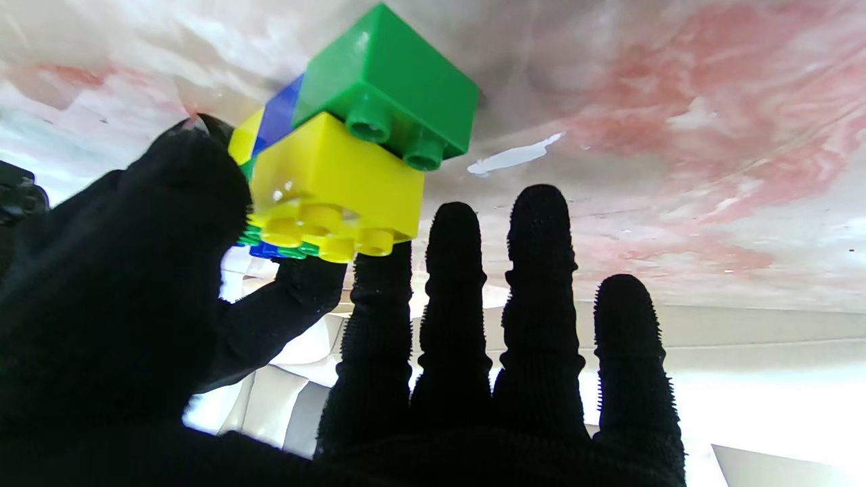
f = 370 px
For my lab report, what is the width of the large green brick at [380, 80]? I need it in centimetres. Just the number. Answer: 2.6
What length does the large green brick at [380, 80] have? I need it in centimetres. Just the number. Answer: 4.2
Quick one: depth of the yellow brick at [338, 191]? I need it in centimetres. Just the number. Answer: 8.4
